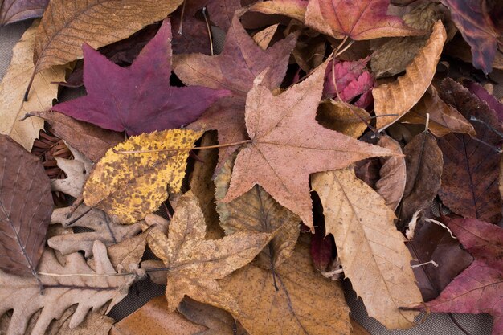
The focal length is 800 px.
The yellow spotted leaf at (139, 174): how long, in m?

0.084 metres

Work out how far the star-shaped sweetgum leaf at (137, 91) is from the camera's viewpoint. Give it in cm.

50.9 centimetres

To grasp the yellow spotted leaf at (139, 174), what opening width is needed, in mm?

46 millimetres

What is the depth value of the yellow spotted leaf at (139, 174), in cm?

51.0 centimetres

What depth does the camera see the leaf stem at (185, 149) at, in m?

0.508 metres

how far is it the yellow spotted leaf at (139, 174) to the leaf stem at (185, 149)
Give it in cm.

3.3 centimetres

